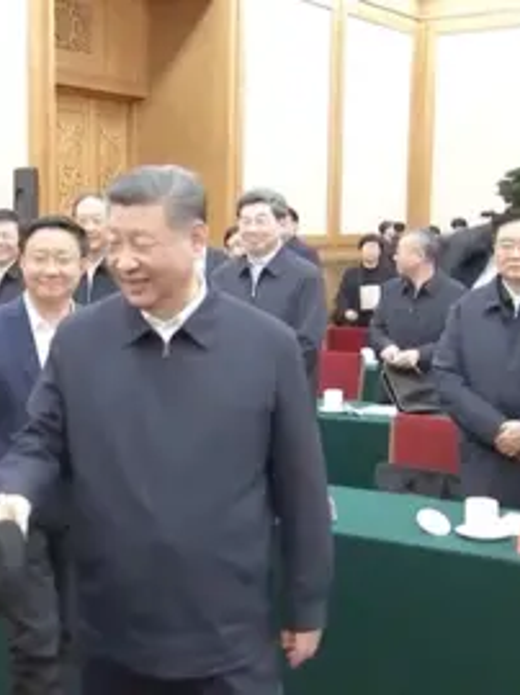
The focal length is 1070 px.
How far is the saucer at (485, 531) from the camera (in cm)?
255.7
